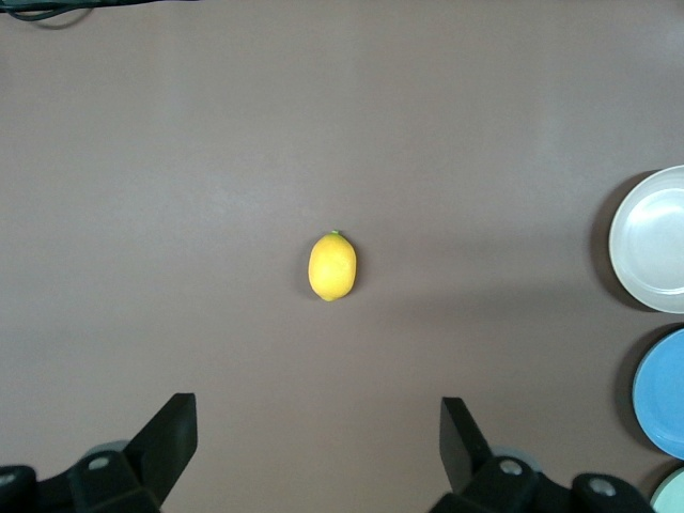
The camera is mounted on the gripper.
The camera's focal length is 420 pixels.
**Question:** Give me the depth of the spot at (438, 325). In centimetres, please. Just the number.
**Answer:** 58.5

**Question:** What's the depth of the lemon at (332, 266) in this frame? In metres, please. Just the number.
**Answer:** 0.522

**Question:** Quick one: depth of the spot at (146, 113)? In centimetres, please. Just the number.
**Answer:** 57.1

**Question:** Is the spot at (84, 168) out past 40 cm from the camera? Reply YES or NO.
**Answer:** YES.

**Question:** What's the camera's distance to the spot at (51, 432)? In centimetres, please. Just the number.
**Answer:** 61.3

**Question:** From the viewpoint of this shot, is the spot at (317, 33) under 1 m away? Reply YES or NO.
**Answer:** YES.

